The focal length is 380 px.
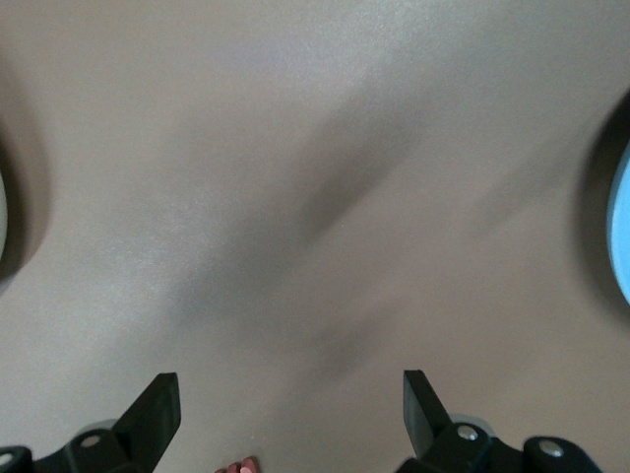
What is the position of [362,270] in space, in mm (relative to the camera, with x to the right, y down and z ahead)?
(27, 19, 230)

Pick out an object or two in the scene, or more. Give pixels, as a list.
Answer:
- blue plate (622, 236)

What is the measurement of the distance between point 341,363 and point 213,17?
214 millimetres

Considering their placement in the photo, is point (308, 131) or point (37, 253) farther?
point (37, 253)

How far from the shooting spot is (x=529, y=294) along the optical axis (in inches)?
9.10

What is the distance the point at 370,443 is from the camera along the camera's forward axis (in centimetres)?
27.8

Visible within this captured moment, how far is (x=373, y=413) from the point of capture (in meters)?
0.268

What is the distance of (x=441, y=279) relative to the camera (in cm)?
23.0

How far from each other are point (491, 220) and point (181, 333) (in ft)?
0.674

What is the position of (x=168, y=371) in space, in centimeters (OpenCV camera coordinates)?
(-10.2, 9.2, 26.1)

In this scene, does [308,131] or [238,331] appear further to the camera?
[238,331]

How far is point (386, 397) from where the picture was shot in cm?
26.3

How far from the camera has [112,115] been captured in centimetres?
20.3

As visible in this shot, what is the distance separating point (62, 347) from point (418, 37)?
292mm

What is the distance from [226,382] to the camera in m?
0.263

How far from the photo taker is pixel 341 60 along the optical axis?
19.0cm

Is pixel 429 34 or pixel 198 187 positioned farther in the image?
pixel 198 187

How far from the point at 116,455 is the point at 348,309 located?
0.528ft
